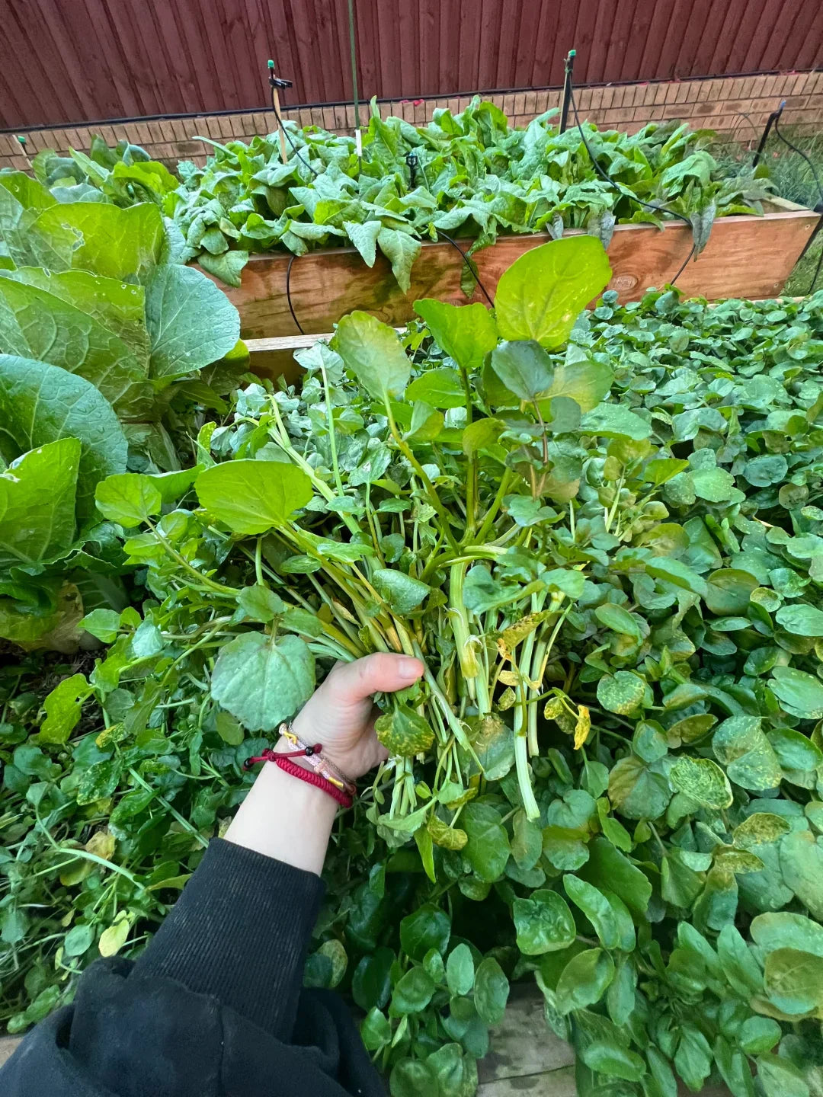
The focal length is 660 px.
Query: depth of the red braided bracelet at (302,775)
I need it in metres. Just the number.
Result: 0.354
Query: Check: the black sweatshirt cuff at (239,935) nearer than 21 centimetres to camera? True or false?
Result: false
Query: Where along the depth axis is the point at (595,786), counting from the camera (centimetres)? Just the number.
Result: 29.6
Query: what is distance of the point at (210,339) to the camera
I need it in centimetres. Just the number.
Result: 50.3
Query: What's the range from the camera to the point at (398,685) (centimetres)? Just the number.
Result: 31.7
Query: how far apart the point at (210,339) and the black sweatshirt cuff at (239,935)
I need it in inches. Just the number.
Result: 15.7
